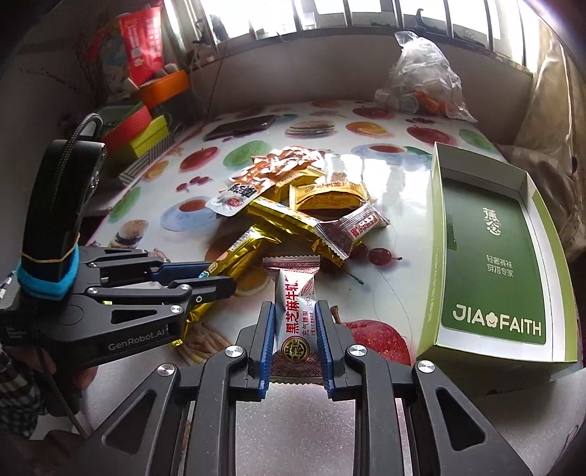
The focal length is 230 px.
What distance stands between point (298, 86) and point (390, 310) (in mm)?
635

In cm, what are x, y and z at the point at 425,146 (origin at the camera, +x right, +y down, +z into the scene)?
(20.9, -16.1, 28.1)

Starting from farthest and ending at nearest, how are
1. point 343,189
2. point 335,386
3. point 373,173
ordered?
point 373,173
point 343,189
point 335,386

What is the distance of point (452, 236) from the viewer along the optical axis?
16.9 centimetres

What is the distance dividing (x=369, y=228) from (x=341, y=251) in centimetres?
3.7

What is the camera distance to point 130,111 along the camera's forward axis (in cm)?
38.3

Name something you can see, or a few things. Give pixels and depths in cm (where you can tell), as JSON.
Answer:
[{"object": "white candy packet", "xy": [297, 311], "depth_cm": 11.0}, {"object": "green box", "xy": [491, 293]}]

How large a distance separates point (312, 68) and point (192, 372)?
685mm

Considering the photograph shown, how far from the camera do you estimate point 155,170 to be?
1.384 feet

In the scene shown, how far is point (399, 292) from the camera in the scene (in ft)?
0.505

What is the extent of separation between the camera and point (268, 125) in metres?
0.425

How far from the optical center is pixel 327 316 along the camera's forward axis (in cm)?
10.3

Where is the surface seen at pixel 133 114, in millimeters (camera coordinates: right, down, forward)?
(-397, -336, 383)

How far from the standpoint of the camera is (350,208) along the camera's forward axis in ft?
0.692

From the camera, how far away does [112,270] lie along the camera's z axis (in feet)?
0.413

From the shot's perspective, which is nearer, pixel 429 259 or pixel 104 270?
pixel 104 270

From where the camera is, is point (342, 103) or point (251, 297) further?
point (342, 103)

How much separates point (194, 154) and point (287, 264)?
0.410m
